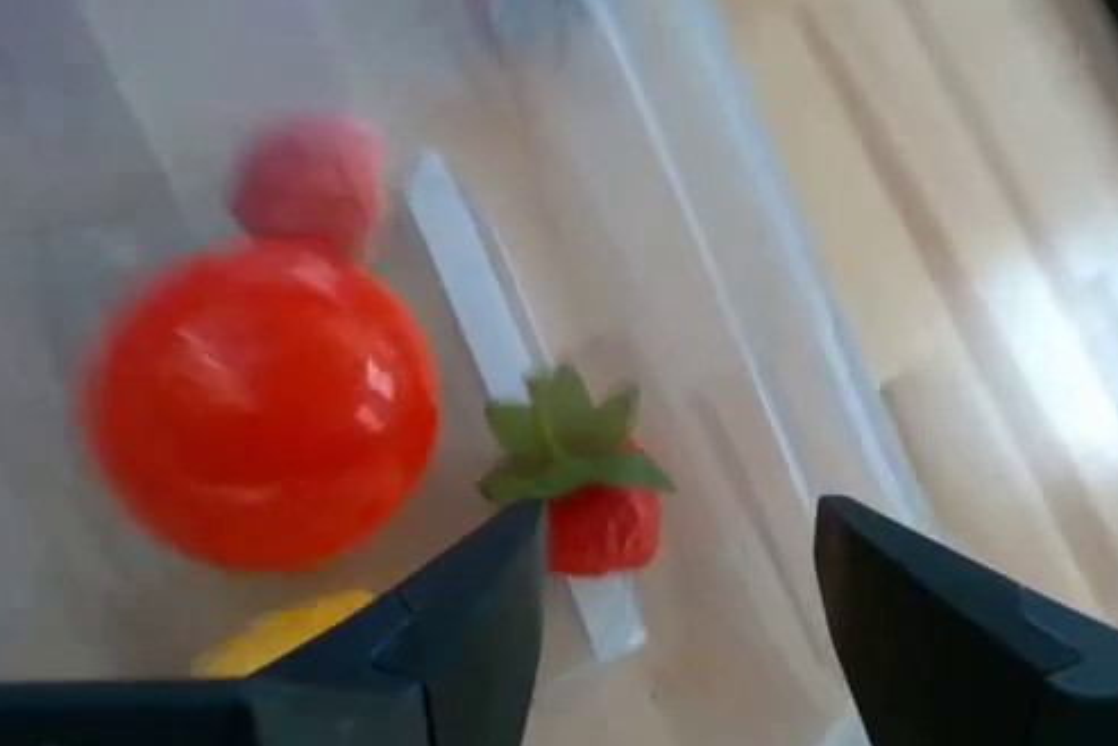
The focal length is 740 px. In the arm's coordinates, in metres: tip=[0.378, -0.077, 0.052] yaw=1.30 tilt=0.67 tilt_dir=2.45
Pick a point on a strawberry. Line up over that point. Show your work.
Strawberry: pixel (574, 465)
Spot straight below the gripper: (613, 541)
Gap right in the picture ~ -0.008 m
Gap up in the picture ~ 0.015 m
Picture right, in the arm's axes = (cos(yaw), sin(yaw)) = (cos(1.30), sin(1.30)) = (0.267, 0.964)
Picture up, in the arm's axes = (-sin(yaw), cos(yaw)) = (-0.964, 0.267)
Move = gap right * picture right + gap up * picture up = -0.008 * (0.267, 0.964) + 0.015 * (-0.964, 0.267) = (-0.017, -0.004) m
New position = tip + move = (0.378, -0.077) + (-0.017, -0.004) = (0.361, -0.081) m
Distance to move = sqrt((-0.017)**2 + (-0.004)**2) = 0.017 m
Lined up already (within 0.02 m)? 0.017 < 0.02, so yes
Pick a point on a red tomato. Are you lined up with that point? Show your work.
Red tomato: pixel (261, 388)
Spot straight below the gripper: (613, 541)
Gap right in the picture ~ -0.064 m
Gap up in the picture ~ 0.021 m
Picture right, in the arm's axes = (cos(yaw), sin(yaw)) = (cos(1.30), sin(1.30)) = (0.267, 0.964)
Picture up, in the arm's axes = (-sin(yaw), cos(yaw)) = (-0.964, 0.267)
Move = gap right * picture right + gap up * picture up = -0.064 * (0.267, 0.964) + 0.021 * (-0.964, 0.267) = (-0.037, -0.056) m
New position = tip + move = (0.378, -0.077) + (-0.037, -0.056) = (0.341, -0.133) m
Distance to move = sqrt((-0.037)**2 + (-0.056)**2) = 0.067 m
Lined up (within 0.02 m)? 0.067 >= 0.02, so no
